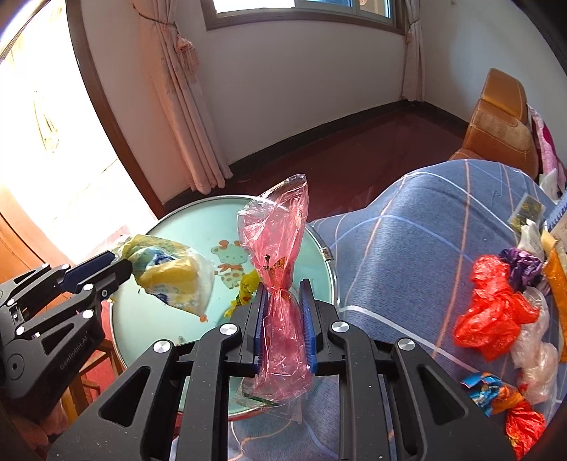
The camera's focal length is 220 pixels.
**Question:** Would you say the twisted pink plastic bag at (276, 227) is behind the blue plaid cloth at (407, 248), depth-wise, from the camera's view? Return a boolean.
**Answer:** False

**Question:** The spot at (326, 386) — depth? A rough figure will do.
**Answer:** 11 cm

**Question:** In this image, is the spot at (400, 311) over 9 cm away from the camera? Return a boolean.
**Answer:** True

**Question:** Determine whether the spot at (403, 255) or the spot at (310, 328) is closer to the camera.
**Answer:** The spot at (310, 328)

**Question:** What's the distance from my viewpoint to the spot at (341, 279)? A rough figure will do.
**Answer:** 17 cm

